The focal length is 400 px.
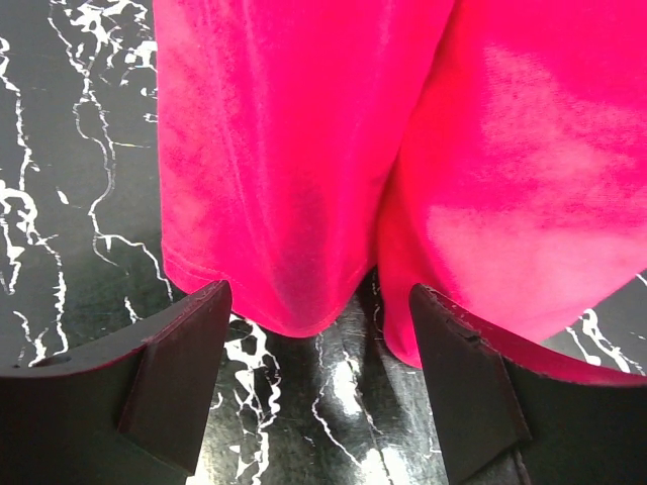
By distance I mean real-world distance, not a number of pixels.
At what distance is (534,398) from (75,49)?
33.0 centimetres

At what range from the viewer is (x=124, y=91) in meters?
0.26

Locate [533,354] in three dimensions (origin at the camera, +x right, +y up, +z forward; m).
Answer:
(0.045, -0.023, 0.084)

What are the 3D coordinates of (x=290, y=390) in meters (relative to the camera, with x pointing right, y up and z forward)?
(-0.018, -0.074, 0.202)

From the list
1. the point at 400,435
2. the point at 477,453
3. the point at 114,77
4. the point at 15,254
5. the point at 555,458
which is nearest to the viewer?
the point at 555,458

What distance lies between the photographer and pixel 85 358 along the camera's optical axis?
0.251ft

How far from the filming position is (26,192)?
232mm

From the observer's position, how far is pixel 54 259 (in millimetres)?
220

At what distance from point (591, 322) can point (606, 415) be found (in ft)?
0.68

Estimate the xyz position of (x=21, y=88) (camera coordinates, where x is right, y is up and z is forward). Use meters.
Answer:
(-0.199, 0.103, 0.255)

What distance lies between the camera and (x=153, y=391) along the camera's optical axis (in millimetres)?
85

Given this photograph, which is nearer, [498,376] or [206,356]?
[498,376]

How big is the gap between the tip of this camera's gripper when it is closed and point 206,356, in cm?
4.7

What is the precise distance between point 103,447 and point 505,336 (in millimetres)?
87

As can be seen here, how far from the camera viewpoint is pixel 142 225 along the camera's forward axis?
22.8 centimetres

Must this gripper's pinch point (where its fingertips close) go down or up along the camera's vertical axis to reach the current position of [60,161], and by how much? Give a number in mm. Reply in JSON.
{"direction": "up", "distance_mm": 72}

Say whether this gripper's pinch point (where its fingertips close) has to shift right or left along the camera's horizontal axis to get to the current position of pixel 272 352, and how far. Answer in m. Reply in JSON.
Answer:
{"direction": "left", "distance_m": 0.026}

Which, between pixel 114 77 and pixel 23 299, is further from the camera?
pixel 114 77

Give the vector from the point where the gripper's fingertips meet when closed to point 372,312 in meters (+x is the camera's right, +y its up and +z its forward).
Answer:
(0.028, -0.017, 0.067)

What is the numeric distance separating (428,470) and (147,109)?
0.27 meters

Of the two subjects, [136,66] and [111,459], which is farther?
[136,66]

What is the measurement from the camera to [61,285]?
0.21 m

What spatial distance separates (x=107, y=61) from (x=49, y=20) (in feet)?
0.19

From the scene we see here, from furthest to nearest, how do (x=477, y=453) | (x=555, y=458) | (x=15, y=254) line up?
(x=15, y=254)
(x=477, y=453)
(x=555, y=458)

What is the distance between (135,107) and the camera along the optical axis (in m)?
0.25

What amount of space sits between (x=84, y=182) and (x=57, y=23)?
0.13m

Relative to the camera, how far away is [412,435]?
19.8cm
